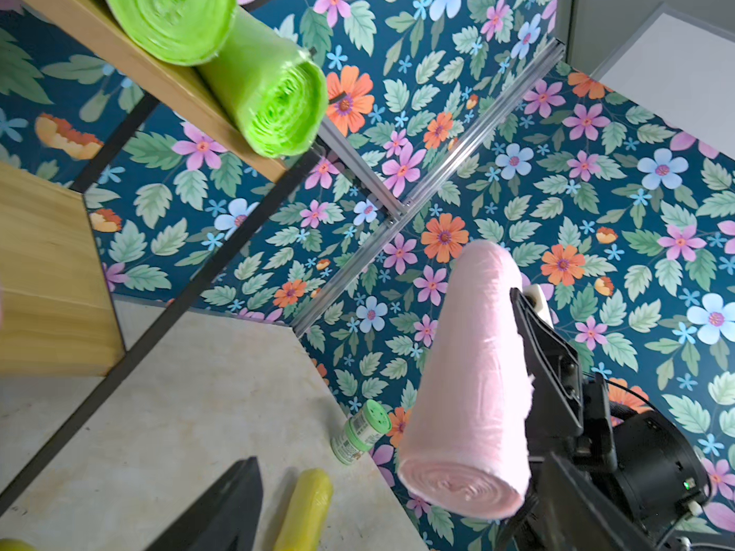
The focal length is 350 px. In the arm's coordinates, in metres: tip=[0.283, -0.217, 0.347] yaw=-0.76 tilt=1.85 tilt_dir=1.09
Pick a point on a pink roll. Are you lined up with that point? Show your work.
Pink roll: pixel (464, 452)
Spot straight below the gripper: below the image
Error right in the image: about 0.020 m
Error up in the image: about 0.027 m
Image right, in the arm's axes = (cos(yaw), sin(yaw)) = (cos(-0.76), sin(-0.76)) = (0.725, -0.689)
Image up, in the arm's axes = (-sin(yaw), cos(yaw)) = (0.689, 0.725)
Move = error right * image right + error up * image up = 0.020 * (0.725, -0.689) + 0.027 * (0.689, 0.725) = (0.033, 0.006) m
Goal = tip + move = (0.283, -0.217) + (0.033, 0.006) = (0.316, -0.211) m
Length of the move = sqrt(0.033^2 + 0.006^2) = 0.034 m
Lined up (within 0.02 m)? 0.034 >= 0.02, so no
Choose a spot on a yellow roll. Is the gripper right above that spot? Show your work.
Yellow roll: pixel (296, 544)
Spot straight below the gripper: below the image
Error right in the image: about 0.092 m
Error up in the image: about 0.308 m
Image right, in the arm's axes = (cos(yaw), sin(yaw)) = (cos(-0.76), sin(-0.76)) = (0.725, -0.689)
Image up, in the arm's axes = (-sin(yaw), cos(yaw)) = (0.689, 0.725)
Move = error right * image right + error up * image up = 0.092 * (0.725, -0.689) + 0.308 * (0.689, 0.725) = (0.279, 0.160) m
Goal = tip + move = (0.283, -0.217) + (0.279, 0.160) = (0.562, -0.057) m
Length of the move = sqrt(0.279^2 + 0.160^2) = 0.322 m
Lined up (within 0.02 m)? 0.322 >= 0.02, so no
